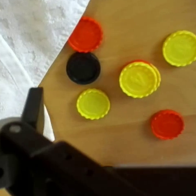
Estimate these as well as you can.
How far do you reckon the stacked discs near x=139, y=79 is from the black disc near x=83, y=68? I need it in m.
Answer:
0.050 m
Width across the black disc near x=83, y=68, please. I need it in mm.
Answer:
31 mm
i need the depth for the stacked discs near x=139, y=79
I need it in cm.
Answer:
26.3 cm
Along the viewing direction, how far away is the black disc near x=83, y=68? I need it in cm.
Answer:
27.5 cm
